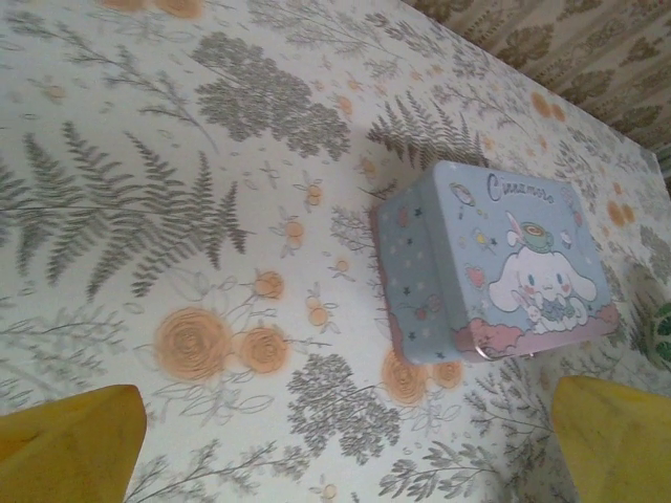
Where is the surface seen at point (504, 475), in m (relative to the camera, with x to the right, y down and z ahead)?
(0.126, 0.170, 0.308)

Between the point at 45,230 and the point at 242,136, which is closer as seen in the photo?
the point at 45,230

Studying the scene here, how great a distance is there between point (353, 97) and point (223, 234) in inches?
7.08

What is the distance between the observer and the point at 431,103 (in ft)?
1.348

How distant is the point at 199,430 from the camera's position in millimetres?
211

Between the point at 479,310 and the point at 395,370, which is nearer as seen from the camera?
the point at 479,310

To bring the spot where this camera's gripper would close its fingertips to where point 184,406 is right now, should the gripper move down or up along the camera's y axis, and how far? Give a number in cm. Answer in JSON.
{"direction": "down", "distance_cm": 4.6}

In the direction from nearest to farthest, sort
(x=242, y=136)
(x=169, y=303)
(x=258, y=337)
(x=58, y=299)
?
(x=58, y=299) → (x=169, y=303) → (x=258, y=337) → (x=242, y=136)

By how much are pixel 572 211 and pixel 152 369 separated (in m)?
0.330

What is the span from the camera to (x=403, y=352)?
0.283m

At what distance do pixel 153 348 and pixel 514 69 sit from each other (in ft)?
1.777

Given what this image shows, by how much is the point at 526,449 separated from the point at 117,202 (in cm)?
34.9

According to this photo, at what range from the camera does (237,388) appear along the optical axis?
22.8cm

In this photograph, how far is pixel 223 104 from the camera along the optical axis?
28.2 cm

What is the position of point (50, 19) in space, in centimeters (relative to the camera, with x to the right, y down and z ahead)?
(-17.0, -13.7, 23.8)

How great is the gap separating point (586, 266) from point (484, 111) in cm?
22.2

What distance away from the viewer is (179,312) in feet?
0.737

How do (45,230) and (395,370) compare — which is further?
(395,370)

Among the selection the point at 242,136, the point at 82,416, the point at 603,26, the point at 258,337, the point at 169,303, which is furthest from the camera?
the point at 603,26

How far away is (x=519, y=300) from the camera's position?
26.3cm

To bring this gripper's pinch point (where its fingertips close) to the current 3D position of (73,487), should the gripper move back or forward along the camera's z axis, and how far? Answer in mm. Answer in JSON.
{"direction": "back", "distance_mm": 22}

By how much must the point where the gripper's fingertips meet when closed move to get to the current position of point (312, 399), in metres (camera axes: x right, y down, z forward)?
(-0.018, 0.056, 0.155)

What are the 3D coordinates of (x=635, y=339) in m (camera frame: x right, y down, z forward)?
(0.351, 0.103, 0.477)

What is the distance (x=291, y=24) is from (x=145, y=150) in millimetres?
182

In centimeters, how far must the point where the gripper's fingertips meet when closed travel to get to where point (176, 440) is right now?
15.2

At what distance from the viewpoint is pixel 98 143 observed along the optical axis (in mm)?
230

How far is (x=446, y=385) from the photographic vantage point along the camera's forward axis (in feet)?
1.003
